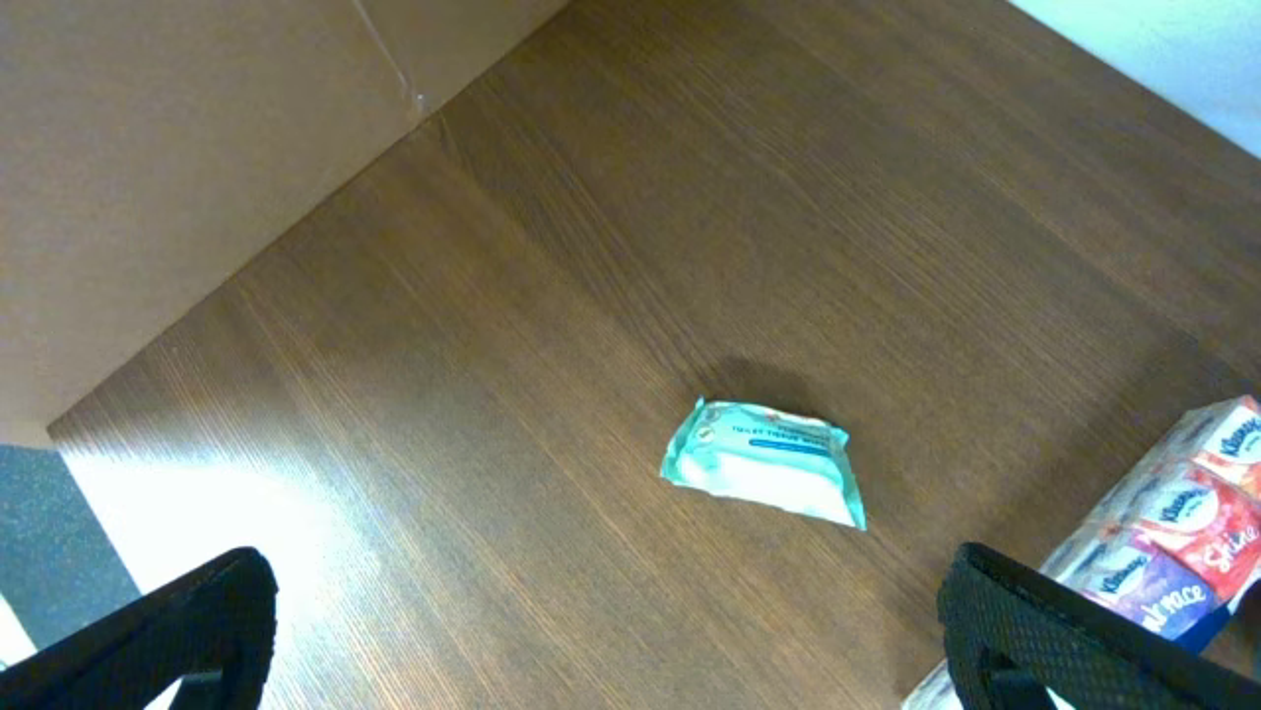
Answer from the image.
- will need to grip the teal wipes packet near <759, 454>, how wide is it
Measure in cm. Round it.
- 6 cm
- the depth at the teal wipes packet near <759, 454>? Measure in cm. Round it.
- 39 cm
- Work out how long the teal wipes packet near <759, 454> is. Measure in cm. Round it.
- 11 cm
